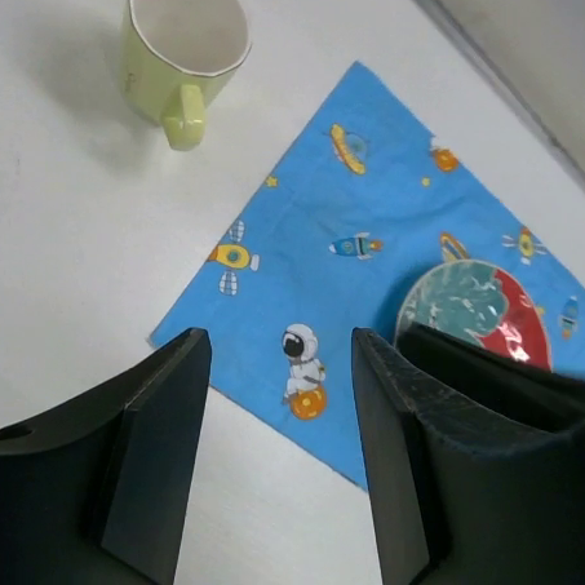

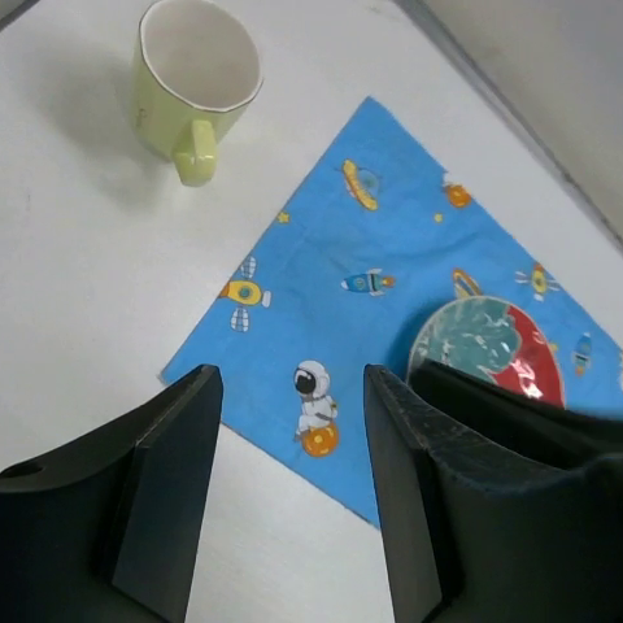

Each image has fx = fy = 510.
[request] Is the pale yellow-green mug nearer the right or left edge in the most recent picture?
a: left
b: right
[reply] a
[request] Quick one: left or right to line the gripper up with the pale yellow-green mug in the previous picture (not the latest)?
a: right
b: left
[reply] b
